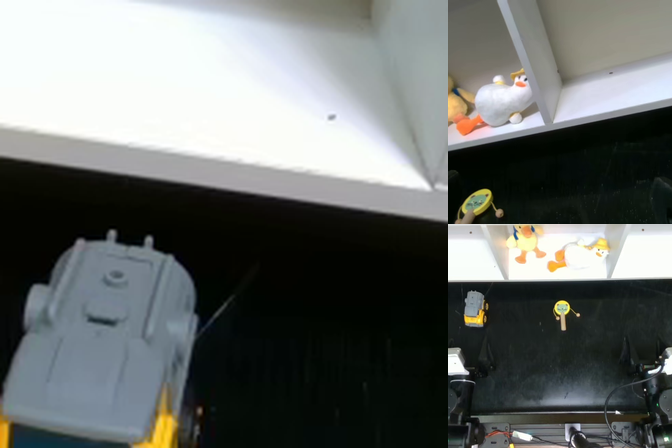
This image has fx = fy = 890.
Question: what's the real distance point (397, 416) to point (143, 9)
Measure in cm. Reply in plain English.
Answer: In the real scene, point (397, 416) and point (143, 9) are separated by 20.9 cm, point to point.

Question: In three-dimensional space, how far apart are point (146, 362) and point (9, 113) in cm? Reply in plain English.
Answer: Between point (146, 362) and point (9, 113), the distance is 10.2 cm.

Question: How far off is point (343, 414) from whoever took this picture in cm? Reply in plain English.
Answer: The distance from the camera to point (343, 414) is 33.4 cm.

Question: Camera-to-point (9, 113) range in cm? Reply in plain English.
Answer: The distance between the lens and point (9, 113) is 29.7 cm.

